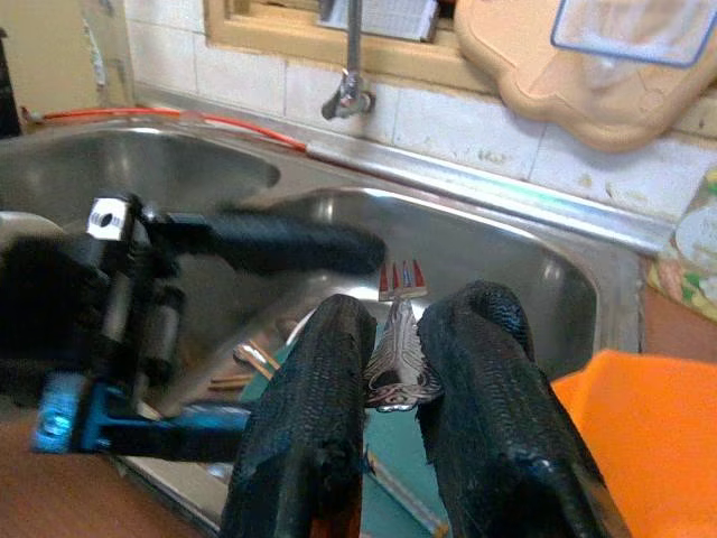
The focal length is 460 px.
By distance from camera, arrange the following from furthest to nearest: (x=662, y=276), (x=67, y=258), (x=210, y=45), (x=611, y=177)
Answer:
(x=210, y=45)
(x=611, y=177)
(x=662, y=276)
(x=67, y=258)

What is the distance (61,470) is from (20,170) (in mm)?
519

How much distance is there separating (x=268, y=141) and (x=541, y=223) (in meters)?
0.404

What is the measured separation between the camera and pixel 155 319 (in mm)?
178

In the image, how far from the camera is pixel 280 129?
678mm

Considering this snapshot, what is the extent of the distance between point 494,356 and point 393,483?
12.66 inches

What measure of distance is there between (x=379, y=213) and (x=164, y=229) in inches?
15.22

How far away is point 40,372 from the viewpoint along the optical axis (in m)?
0.136

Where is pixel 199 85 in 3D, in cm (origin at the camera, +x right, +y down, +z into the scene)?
(-26.5, -30.3, 75.8)

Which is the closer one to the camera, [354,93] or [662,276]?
[662,276]

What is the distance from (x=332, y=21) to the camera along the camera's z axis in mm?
630

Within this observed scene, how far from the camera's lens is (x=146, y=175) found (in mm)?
703

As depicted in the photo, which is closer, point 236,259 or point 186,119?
point 236,259

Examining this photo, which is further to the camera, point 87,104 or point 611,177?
point 87,104

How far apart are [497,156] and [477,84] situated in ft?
0.291

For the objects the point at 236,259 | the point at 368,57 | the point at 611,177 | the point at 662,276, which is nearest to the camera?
the point at 236,259

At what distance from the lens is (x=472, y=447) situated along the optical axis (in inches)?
2.53

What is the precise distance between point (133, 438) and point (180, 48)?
777mm

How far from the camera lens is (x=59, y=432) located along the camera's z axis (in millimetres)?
124

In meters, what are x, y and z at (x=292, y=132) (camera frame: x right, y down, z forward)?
(-0.095, -0.196, 0.668)

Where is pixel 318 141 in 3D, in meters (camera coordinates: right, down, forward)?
(-0.055, -0.176, 0.643)

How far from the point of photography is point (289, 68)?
662mm

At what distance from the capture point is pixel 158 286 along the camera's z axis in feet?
0.598
